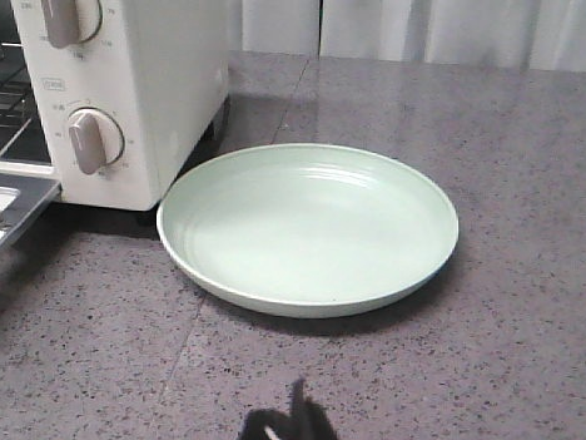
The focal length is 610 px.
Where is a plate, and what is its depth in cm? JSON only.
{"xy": [294, 231], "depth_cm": 43.2}
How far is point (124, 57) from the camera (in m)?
0.343
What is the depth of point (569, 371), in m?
0.332
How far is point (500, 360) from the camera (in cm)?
33.9
